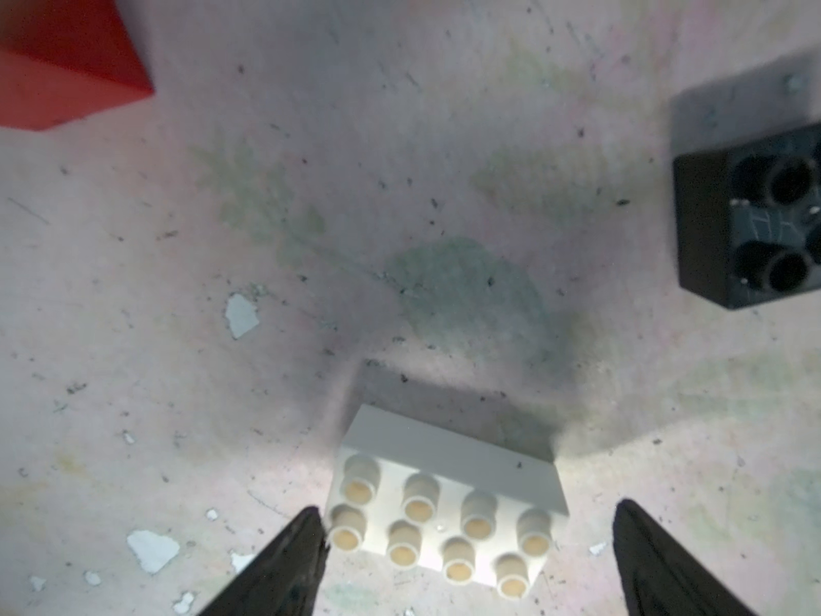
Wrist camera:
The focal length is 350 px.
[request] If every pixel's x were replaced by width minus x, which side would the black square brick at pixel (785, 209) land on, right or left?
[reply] Left
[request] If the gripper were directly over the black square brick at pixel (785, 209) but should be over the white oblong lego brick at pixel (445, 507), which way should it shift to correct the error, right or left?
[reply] Left
